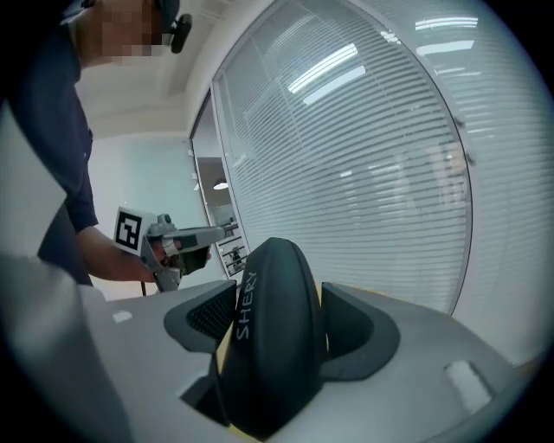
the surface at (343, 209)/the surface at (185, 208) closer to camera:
surface at (343, 209)
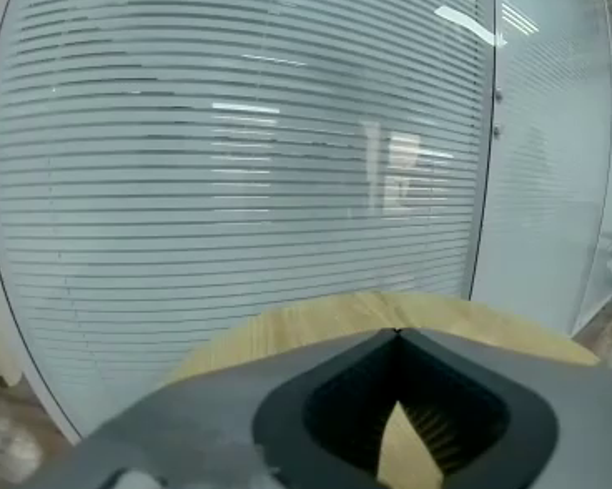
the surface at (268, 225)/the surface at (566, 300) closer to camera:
surface at (268, 225)
